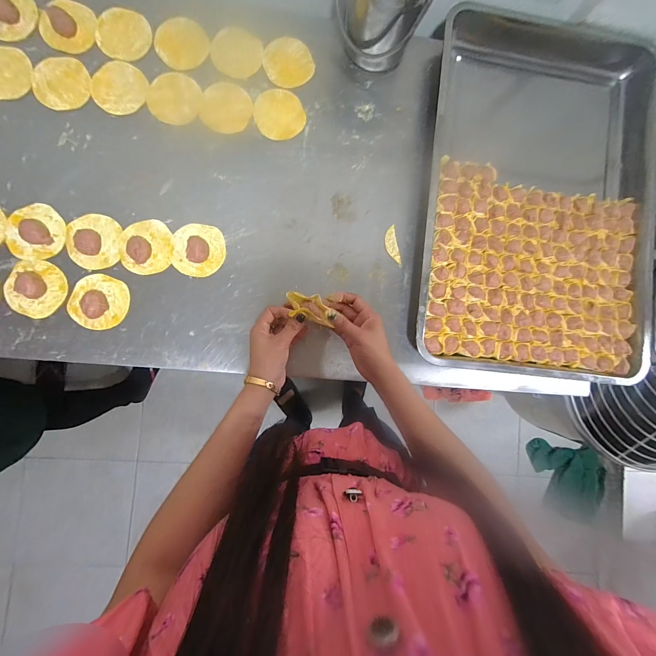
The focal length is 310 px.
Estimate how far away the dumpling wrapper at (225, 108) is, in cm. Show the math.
Endpoints: (198, 109), (253, 108)
True span ~ 8.9 cm
Span in the image = sqrt((253 - 198)**2 + (109 - 108)**2) = 55 px
Distance = focal length * true span / span in the image = 310 * 8.9 / 55 = 50.2 cm
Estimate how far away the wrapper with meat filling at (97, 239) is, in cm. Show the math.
Endpoints: (94, 213), (94, 271)
True span ~ 8.7 cm
Span in the image = 271 - 213 = 58 px
Distance = focal length * true span / span in the image = 310 * 8.7 / 58 = 46.5 cm
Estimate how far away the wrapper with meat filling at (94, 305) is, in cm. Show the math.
Endpoints: (67, 302), (130, 302)
True span ~ 9.5 cm
Span in the image = 130 - 67 = 63 px
Distance = focal length * true span / span in the image = 310 * 9.5 / 63 = 46.7 cm
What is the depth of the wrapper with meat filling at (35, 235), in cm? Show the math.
Endpoints: (6, 231), (66, 231)
True span ~ 8.9 cm
Span in the image = 66 - 6 = 60 px
Distance = focal length * true span / span in the image = 310 * 8.9 / 60 = 46.0 cm
